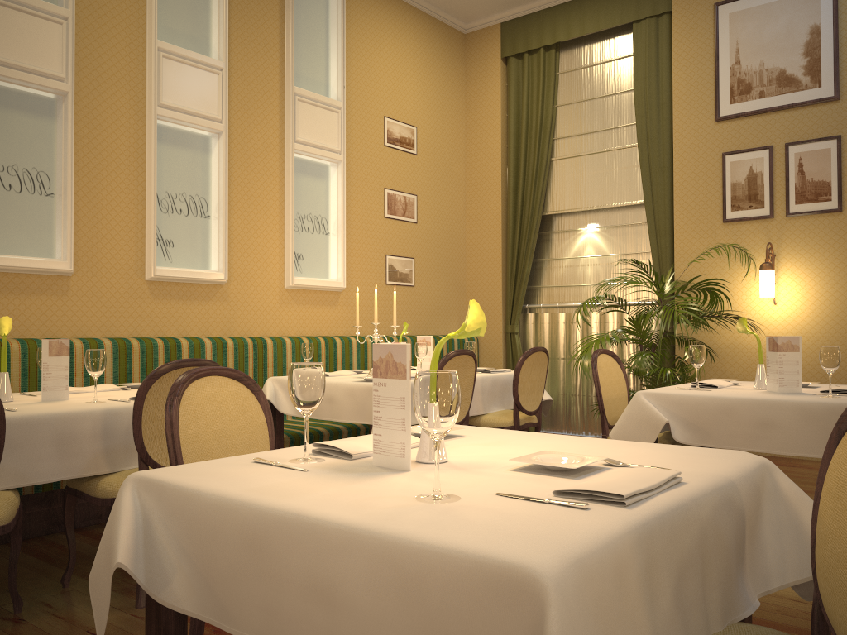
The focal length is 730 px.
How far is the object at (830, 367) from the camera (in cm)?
331.0
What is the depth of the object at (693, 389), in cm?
373.8
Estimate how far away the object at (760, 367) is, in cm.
381.6
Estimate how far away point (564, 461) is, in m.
1.585
